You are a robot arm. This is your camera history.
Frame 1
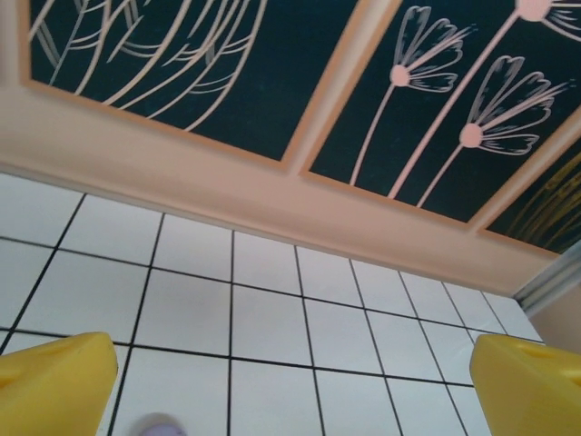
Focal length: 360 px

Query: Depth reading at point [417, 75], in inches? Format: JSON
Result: {"estimate_in": 17.3}
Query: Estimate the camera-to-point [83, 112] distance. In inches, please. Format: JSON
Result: {"estimate_in": 16.9}
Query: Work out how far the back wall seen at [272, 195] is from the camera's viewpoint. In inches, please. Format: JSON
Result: {"estimate_in": 21.1}
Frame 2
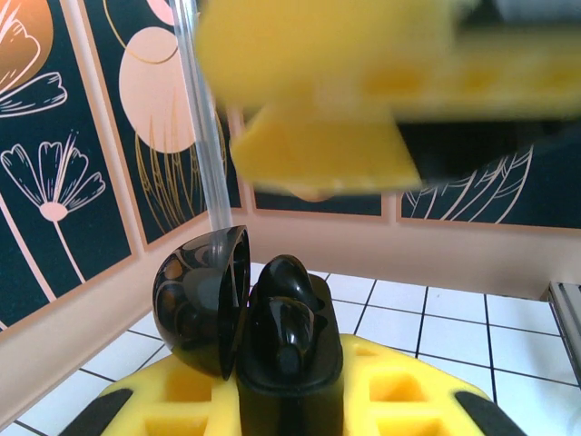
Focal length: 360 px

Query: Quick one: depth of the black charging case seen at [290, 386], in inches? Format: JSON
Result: {"estimate_in": 2.4}
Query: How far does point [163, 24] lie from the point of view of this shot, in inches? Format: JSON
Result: {"estimate_in": 29.1}
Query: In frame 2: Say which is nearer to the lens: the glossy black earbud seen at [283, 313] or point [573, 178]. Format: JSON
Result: {"estimate": "glossy black earbud seen at [283, 313]"}
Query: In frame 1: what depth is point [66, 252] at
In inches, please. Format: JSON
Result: {"estimate_in": 15.4}
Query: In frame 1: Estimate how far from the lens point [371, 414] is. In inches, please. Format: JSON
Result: {"estimate_in": 15.7}
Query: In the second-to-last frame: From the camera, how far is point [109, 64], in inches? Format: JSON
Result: {"estimate_in": 15.7}
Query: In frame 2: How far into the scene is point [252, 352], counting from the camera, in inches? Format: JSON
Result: {"estimate_in": 2.6}
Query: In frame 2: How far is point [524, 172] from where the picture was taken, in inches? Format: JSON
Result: {"estimate_in": 24.8}
